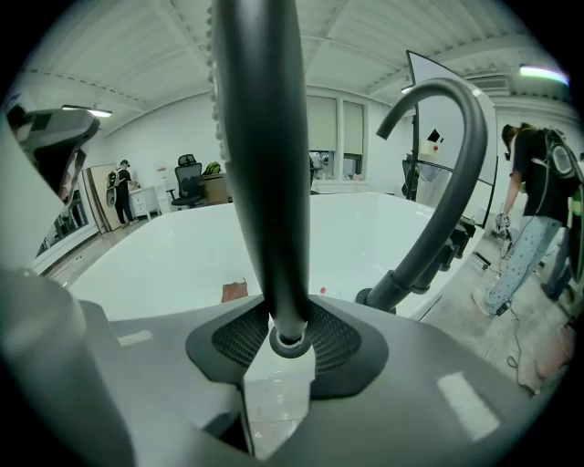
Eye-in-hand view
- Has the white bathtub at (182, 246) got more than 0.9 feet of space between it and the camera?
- Yes.
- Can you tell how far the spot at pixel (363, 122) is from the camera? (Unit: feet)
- Maybe 9.3 feet.
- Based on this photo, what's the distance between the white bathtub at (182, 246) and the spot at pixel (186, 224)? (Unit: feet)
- Close to 0.4 feet.
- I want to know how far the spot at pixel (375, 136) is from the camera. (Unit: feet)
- 9.4 feet.
